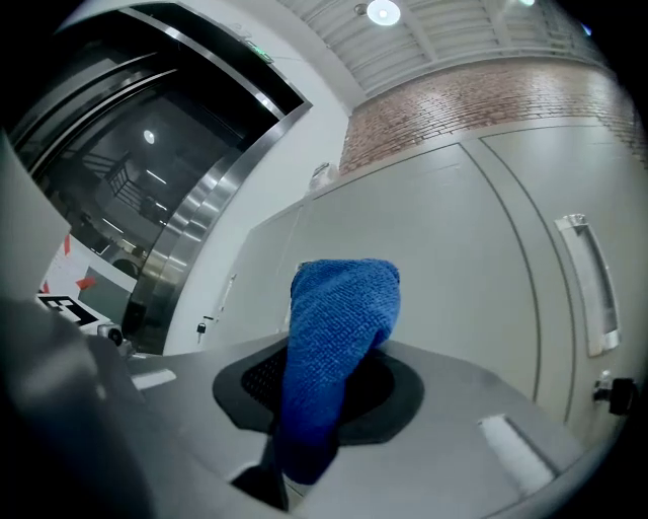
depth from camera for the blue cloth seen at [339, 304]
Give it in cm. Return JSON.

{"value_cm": 7.0}

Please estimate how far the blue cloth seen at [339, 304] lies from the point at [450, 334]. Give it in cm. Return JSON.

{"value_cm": 8.6}

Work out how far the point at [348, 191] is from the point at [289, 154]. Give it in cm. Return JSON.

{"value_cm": 75.3}

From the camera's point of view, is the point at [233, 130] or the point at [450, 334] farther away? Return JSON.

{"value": "point at [233, 130]"}

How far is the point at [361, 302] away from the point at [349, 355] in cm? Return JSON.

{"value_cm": 2.5}

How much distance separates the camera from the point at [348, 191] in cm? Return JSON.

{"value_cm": 23.6}

